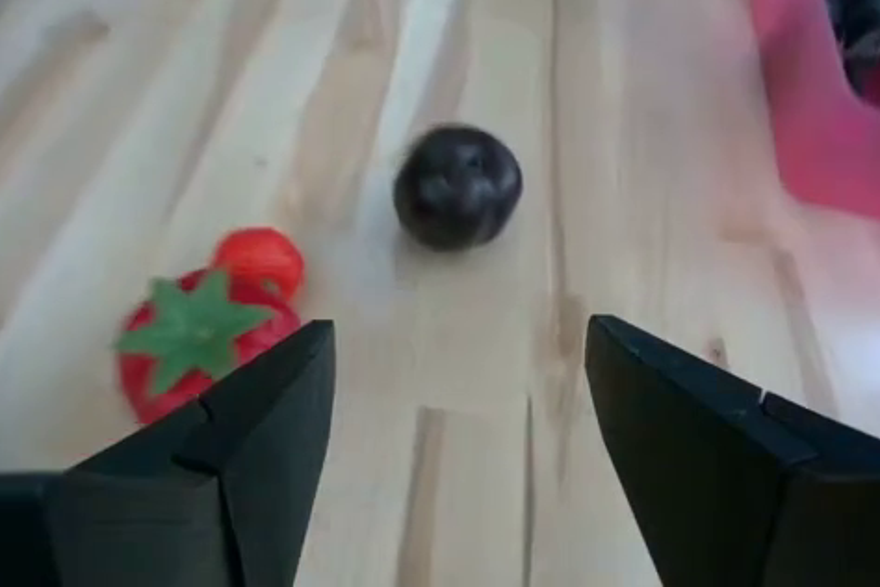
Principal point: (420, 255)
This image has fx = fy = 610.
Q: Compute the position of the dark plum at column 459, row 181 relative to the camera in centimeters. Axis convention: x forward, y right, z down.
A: (25.5, 1.8, -2.9)
